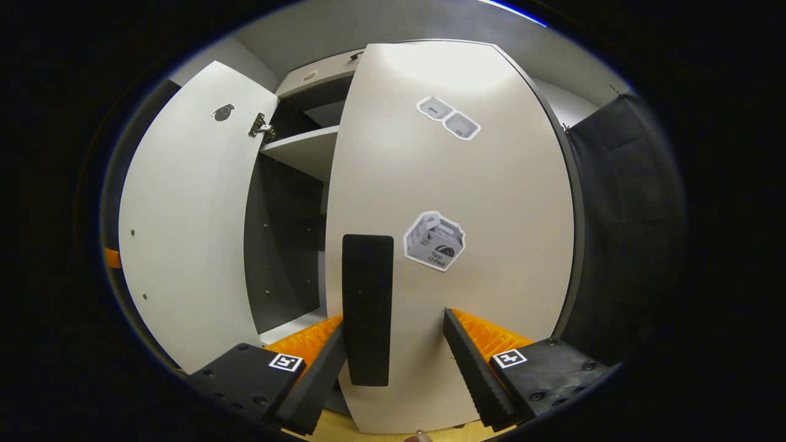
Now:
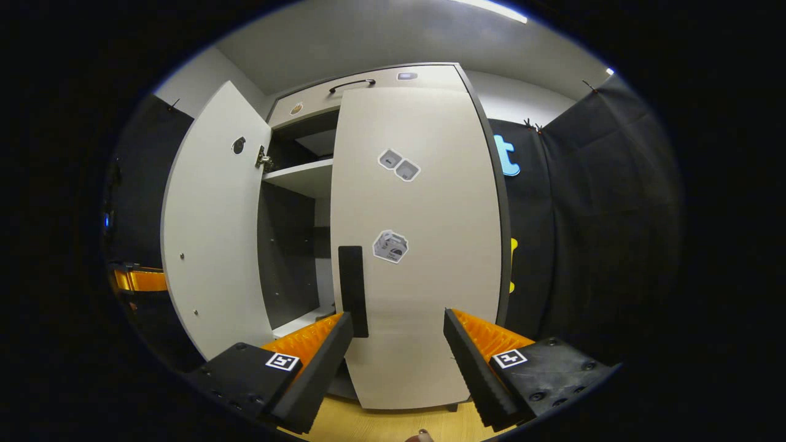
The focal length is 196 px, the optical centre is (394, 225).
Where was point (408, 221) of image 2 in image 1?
[464, 200]
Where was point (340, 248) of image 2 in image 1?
[346, 234]
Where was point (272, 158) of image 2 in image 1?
[275, 128]
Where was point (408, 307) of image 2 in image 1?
hidden
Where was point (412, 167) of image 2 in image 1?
[468, 122]
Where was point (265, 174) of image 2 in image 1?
[264, 145]
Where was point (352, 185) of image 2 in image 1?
[375, 140]
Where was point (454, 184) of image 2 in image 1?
[524, 153]
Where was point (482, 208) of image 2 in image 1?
[559, 191]
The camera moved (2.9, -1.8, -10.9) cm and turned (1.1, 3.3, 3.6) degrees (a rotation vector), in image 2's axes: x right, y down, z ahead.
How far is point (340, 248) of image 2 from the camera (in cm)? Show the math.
In image 1: (346, 234)
Lens distortion: small
Corrected for the turn = (346, 234) rotated by (-1.1, -3.3, -3.6) degrees = (335, 241)
Parallax in y = 241 - 248 = -7 px, too small to triangulate
Depth by eye: about 25.6 cm
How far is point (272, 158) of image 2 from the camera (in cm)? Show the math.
In image 1: (275, 128)
Lens distortion: too large to triangulate
Depth by eye: about 42.6 cm
